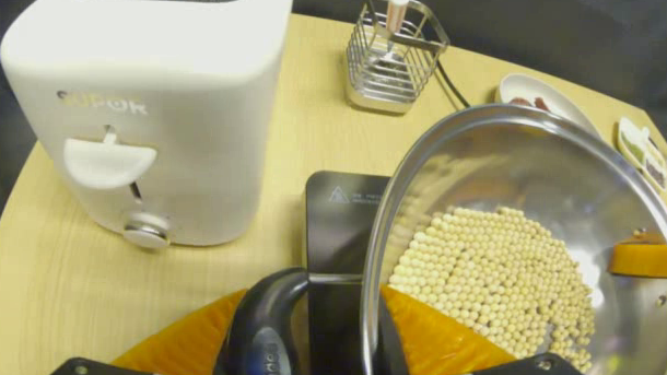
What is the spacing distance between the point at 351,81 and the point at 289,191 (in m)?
0.156

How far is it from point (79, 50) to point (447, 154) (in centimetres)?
18.2

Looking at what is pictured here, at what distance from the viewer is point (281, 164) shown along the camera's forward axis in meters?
0.302

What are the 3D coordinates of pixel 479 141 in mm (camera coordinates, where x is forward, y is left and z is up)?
(199, -89, 29)

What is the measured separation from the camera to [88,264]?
205 millimetres

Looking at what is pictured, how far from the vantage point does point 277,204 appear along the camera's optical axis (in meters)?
0.279

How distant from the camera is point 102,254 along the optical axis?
0.213 meters

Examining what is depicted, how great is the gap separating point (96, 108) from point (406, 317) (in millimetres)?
143

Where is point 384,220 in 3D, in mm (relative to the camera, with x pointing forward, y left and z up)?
(139, -20, -15)

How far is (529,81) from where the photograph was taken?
466 millimetres

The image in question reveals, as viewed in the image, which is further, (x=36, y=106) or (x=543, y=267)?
(x=543, y=267)

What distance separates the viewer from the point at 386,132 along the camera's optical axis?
0.356 meters

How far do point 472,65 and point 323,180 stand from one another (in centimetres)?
40.7

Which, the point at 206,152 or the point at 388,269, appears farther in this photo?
the point at 388,269

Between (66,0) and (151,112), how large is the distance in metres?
0.078

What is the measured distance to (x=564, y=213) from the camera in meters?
0.245

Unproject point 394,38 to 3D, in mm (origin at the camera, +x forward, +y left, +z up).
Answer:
(280, -56, 147)

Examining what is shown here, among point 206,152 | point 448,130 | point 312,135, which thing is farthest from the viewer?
point 312,135

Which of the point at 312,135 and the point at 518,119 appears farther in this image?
the point at 312,135

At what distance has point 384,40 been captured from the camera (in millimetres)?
289

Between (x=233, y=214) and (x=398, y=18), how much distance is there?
209 mm

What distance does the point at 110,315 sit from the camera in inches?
7.53

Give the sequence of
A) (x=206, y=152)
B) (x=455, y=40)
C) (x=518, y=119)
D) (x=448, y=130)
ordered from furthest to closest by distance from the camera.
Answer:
(x=455, y=40)
(x=518, y=119)
(x=448, y=130)
(x=206, y=152)
